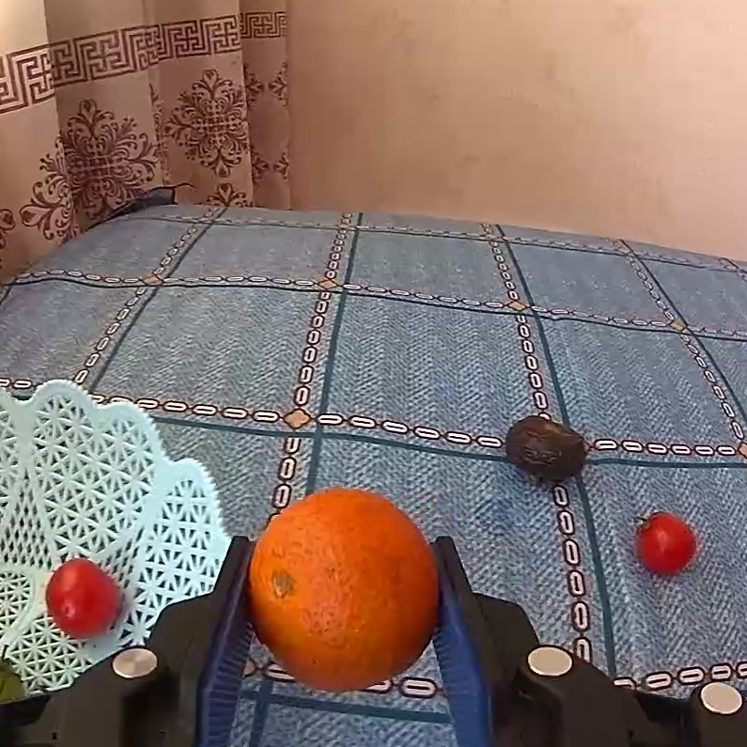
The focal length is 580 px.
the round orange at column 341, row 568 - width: 3.6 cm
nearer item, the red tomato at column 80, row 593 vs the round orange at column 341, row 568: the round orange
